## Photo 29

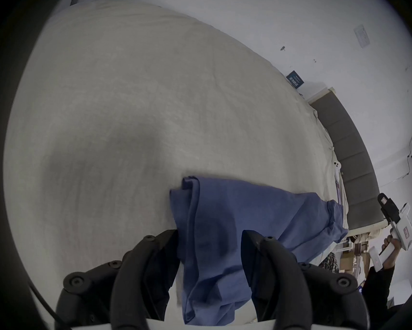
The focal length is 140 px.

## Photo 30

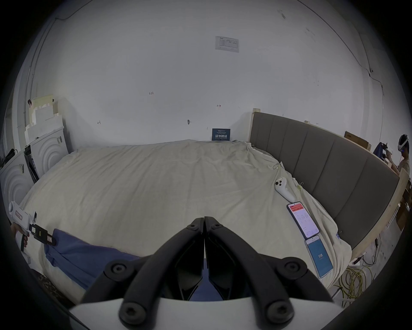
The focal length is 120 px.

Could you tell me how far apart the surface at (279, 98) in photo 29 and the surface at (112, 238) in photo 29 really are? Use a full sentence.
As the crow flies, the surface at (279, 98) in photo 29 to the surface at (112, 238) in photo 29 is 55.5 cm.
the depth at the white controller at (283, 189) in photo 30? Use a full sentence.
The white controller at (283, 189) in photo 30 appears at a camera distance of 44.4 cm.
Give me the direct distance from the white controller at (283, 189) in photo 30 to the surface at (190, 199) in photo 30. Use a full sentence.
The 3D distance between the white controller at (283, 189) in photo 30 and the surface at (190, 199) in photo 30 comes to 38.3 cm.
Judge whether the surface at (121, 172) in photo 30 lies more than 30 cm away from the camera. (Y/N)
Y
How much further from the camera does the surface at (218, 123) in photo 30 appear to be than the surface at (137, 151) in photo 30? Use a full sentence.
Along the optical axis, the surface at (218, 123) in photo 30 is offset behind the surface at (137, 151) in photo 30 by 25.1 cm.
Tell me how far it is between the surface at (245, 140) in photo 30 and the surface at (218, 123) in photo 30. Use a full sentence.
The distance from the surface at (245, 140) in photo 30 to the surface at (218, 123) in photo 30 is 34.4 cm.
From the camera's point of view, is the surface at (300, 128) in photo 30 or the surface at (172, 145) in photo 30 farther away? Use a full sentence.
Of the surface at (172, 145) in photo 30 and the surface at (300, 128) in photo 30, the more remote from the camera is the surface at (172, 145) in photo 30.
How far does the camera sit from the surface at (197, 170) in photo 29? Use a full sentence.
In camera coordinates, the surface at (197, 170) in photo 29 has a depth of 14.0 cm.
